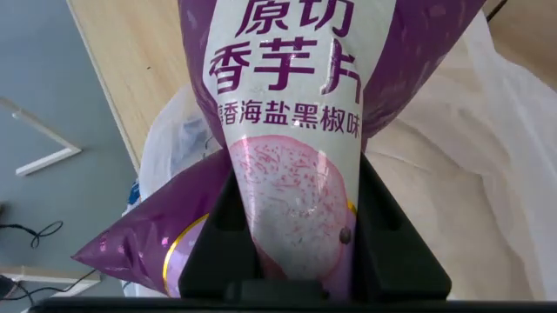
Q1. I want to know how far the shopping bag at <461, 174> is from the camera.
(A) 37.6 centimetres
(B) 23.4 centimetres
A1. B

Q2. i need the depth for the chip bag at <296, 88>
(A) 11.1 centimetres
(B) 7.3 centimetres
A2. B

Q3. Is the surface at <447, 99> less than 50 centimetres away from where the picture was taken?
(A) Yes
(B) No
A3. A

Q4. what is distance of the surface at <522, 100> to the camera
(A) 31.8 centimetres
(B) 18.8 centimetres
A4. B

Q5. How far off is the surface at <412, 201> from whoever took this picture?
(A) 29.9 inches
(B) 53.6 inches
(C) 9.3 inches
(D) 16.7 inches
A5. C

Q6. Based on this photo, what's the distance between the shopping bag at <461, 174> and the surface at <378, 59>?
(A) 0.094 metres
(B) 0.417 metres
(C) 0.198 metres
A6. C

